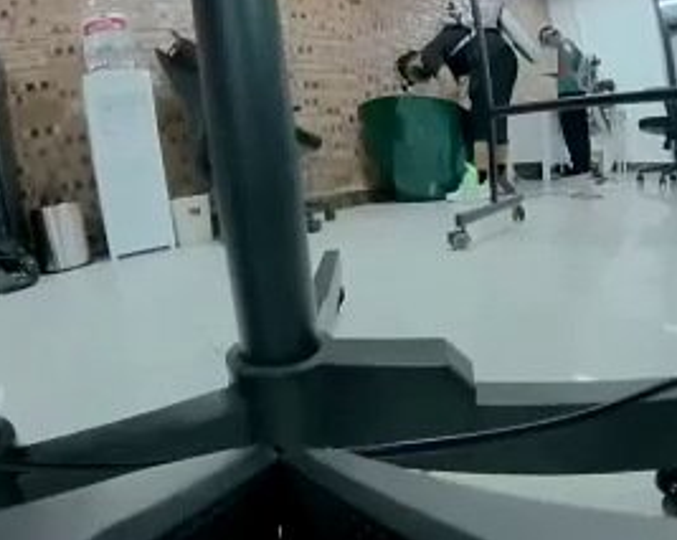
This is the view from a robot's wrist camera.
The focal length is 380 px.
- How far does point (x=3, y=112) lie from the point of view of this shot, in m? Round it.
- 1.2m.
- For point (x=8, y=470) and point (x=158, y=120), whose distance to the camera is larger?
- Point (x=158, y=120).
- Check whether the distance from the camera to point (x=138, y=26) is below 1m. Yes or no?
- No.
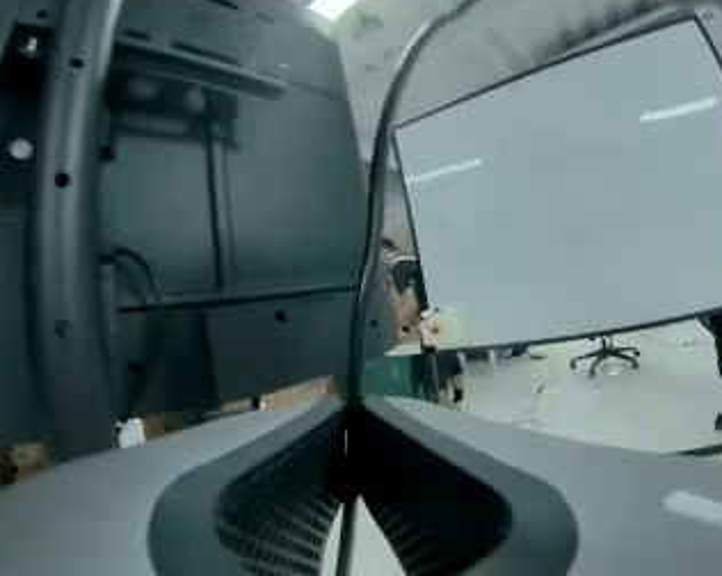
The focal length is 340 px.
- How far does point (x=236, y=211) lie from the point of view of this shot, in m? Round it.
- 0.4m.
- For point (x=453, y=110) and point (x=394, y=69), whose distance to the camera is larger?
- Point (x=394, y=69).
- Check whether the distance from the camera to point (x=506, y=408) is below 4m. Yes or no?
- Yes.
